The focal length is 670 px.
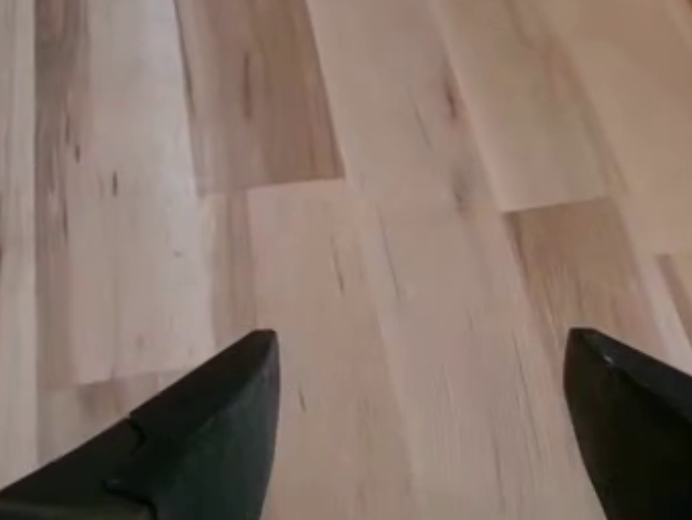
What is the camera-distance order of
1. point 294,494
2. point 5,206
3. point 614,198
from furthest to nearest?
point 614,198 → point 5,206 → point 294,494

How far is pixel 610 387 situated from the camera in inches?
3.50

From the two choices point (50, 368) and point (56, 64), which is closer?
point (50, 368)

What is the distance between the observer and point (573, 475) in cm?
17.2

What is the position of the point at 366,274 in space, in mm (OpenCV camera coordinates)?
(6, 4, 189)

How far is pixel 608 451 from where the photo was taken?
0.091 m

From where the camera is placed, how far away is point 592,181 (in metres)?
0.209

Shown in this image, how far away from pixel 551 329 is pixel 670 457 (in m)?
0.113

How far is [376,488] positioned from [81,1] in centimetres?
17.8

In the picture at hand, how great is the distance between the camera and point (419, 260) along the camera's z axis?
7.58 inches

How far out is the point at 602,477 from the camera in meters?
0.094

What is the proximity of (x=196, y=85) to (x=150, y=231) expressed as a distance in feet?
0.171

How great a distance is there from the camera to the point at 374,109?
212 mm

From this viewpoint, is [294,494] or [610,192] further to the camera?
[610,192]

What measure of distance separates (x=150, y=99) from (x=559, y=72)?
0.136 meters

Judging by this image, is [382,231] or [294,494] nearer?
[294,494]

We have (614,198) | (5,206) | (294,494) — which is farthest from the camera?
(614,198)

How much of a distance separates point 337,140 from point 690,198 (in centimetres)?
11.5

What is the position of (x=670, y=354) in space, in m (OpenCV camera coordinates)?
(0.093, 0.027, 0.188)

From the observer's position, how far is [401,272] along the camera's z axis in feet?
0.625

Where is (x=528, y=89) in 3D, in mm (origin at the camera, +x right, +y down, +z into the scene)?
(62, -58, 222)

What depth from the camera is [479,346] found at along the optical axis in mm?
184

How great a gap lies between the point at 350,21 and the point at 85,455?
190 mm
